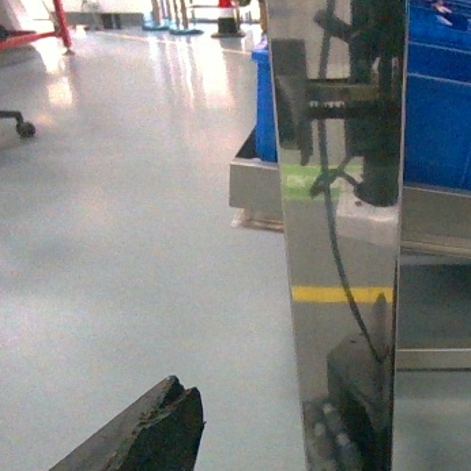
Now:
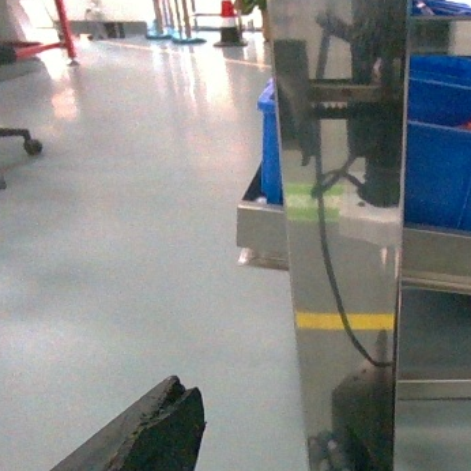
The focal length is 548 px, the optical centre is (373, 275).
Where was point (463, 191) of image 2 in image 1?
[465, 150]
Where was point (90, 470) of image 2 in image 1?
on the gripper
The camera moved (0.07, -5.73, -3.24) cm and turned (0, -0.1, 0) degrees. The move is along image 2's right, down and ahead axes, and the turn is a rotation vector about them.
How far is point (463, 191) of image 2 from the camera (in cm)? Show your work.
Same point in image 1: (465, 150)
Lens distortion: small
Corrected for the turn = (465, 150) rotated by (0, 0.1, 0) degrees = (466, 150)
Parallax in y = 150 - 191 = -41 px
Pixels from centre = 150 - 275 = -125 px
Depth = (focal length * move down - pixels from centre * move ahead) / parallax = (548 * (-5.73) - (-125) * (-3.24)) / (-41) = (-3140.04 - 405) / (-41) = -3545.04 / (-41) = 86.5 cm
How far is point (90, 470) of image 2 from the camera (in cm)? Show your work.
Same point in image 1: it moves with the camera, so can't triangulate
Depth by eye ≈ 7.2 cm
